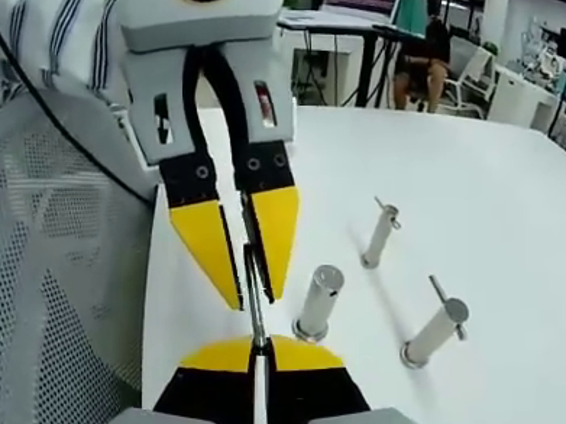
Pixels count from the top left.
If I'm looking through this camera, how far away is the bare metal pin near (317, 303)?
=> about 0.185 m
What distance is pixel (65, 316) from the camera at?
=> about 0.167 m
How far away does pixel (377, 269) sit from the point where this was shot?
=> about 0.272 m
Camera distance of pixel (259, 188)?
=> about 0.128 m
